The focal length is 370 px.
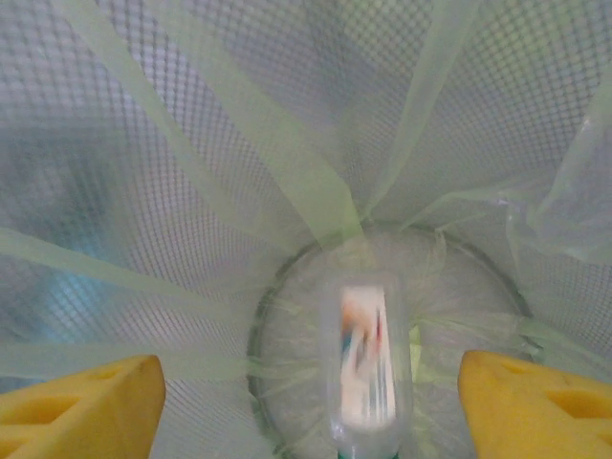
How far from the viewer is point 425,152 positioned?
0.550ft

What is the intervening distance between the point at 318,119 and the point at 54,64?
0.092 metres

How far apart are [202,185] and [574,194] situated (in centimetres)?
14.1

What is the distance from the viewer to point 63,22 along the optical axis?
0.083m

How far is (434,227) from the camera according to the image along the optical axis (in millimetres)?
277

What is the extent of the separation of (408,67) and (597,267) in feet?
0.395

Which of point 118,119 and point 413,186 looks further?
point 413,186

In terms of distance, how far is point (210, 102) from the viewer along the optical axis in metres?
0.120

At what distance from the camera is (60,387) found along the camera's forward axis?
0.239 feet

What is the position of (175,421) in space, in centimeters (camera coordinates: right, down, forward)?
(-6.8, 9.9, 19.2)

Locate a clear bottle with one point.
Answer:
(367, 363)

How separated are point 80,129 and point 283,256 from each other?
19.9cm

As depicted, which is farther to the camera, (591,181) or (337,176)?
(337,176)

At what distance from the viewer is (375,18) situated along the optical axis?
10.9 centimetres

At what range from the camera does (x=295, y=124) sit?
145 mm

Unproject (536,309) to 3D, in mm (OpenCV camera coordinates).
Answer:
(153, 53, 247)

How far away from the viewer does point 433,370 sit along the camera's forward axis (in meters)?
0.276

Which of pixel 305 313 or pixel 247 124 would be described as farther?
pixel 305 313
